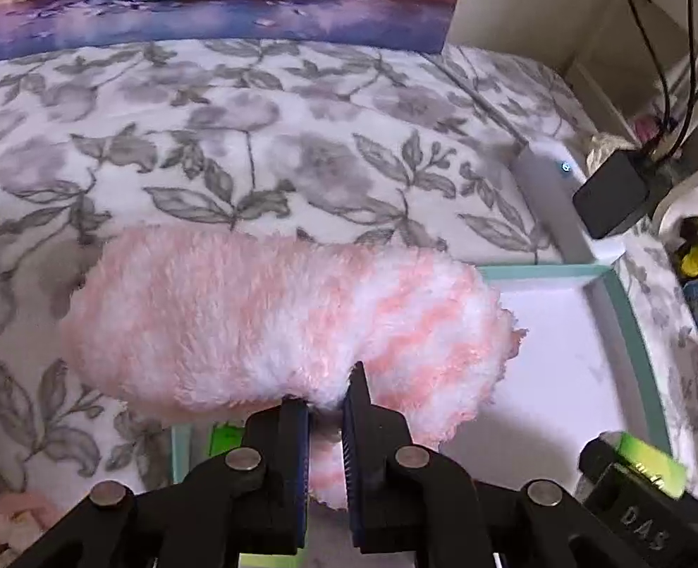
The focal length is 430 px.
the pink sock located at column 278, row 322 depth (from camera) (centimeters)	10.8
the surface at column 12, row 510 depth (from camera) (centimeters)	13.5
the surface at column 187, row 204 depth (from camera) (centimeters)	25.7
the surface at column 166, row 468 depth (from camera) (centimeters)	18.6
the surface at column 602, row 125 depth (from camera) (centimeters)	47.8
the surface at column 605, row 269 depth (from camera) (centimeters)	27.9
